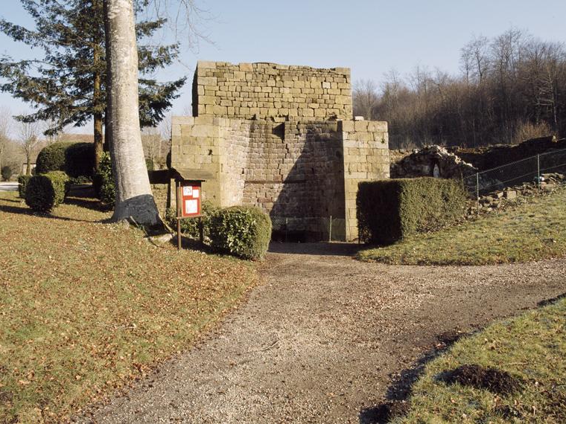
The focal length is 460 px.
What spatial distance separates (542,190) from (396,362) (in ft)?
43.5

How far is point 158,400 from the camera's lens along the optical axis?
4301 mm

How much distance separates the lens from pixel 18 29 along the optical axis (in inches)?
734

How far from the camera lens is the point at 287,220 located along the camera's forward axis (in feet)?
55.1

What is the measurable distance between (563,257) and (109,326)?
885 centimetres

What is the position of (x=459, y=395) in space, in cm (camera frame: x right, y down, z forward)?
(152, 158, 391)

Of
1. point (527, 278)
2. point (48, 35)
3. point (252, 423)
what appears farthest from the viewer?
point (48, 35)

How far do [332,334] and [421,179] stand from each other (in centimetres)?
757

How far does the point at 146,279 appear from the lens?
7.81m

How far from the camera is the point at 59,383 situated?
4.34 metres

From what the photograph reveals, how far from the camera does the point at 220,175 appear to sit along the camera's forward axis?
14890 mm

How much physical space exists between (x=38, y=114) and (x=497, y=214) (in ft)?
61.3

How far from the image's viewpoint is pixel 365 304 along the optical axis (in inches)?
292

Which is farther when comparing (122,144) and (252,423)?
(122,144)

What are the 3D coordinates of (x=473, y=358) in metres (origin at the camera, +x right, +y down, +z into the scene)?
(1.93, 1.49, 4.63)

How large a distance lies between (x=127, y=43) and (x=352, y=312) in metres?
8.42

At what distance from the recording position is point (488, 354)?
4.68m

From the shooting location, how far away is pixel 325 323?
21.5ft

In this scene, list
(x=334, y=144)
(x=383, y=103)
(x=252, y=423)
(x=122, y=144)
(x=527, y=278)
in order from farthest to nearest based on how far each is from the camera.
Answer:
(x=383, y=103) → (x=334, y=144) → (x=122, y=144) → (x=527, y=278) → (x=252, y=423)

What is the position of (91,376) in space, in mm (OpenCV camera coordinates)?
(-1912, 1637, 4561)

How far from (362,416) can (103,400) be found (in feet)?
7.81

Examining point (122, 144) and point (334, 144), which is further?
point (334, 144)

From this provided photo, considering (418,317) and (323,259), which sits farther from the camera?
(323,259)
